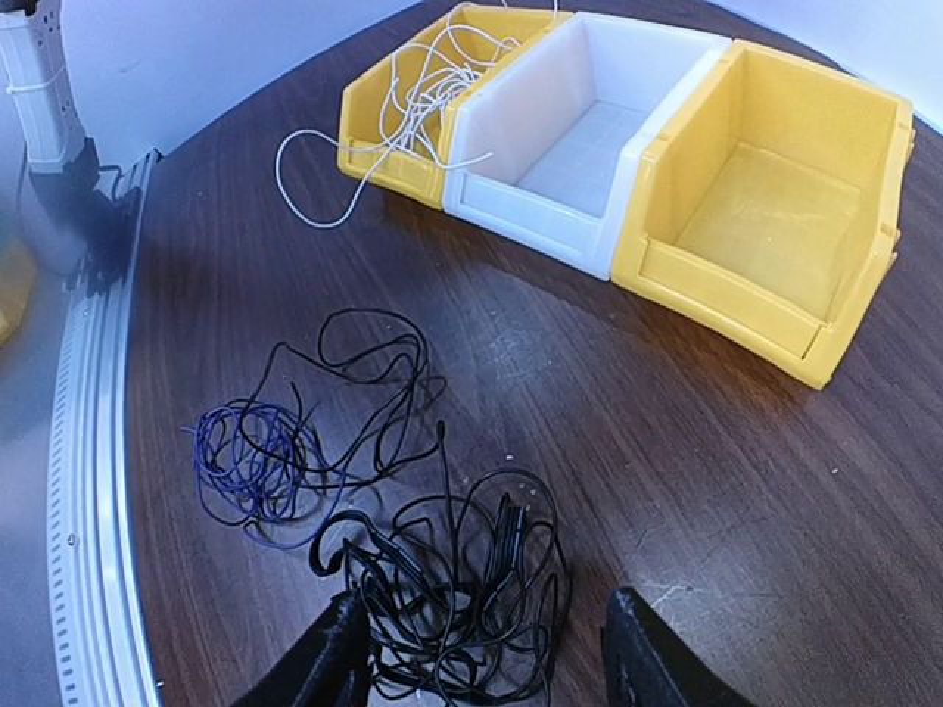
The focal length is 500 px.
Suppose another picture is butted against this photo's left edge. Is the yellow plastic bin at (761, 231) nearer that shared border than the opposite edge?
No.

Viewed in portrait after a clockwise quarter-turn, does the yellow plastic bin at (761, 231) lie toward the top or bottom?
Bottom.

